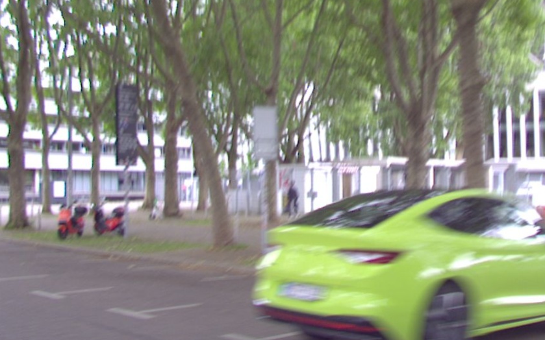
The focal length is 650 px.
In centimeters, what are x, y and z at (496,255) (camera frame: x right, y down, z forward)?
(215, 80, 598)

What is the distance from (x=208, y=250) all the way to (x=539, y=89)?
60415 millimetres

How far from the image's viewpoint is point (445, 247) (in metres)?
5.57

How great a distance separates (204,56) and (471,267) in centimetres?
2188

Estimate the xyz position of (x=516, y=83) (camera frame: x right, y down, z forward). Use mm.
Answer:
(22574, -7860, 57894)

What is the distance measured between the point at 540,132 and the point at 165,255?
61.4m

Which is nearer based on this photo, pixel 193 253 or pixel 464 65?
pixel 464 65

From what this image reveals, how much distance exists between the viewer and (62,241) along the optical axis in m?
22.8

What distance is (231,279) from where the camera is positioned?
12949 millimetres

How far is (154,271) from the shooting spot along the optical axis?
1460cm

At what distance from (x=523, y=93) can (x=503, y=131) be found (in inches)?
637

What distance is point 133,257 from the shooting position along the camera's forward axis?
18000 millimetres

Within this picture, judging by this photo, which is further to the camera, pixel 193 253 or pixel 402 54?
pixel 402 54

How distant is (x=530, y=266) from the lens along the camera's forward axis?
629cm

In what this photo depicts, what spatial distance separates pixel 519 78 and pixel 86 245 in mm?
46652

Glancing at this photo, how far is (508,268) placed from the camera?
6052 millimetres

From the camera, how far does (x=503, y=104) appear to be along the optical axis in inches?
2324

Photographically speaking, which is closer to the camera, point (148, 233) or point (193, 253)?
point (193, 253)

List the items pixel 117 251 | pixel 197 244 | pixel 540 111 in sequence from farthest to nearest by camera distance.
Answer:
1. pixel 540 111
2. pixel 197 244
3. pixel 117 251

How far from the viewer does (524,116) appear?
191 feet

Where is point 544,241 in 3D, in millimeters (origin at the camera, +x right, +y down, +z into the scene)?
(2940, 753, 6712)

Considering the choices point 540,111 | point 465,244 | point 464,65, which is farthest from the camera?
point 540,111

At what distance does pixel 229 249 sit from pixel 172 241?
239 inches
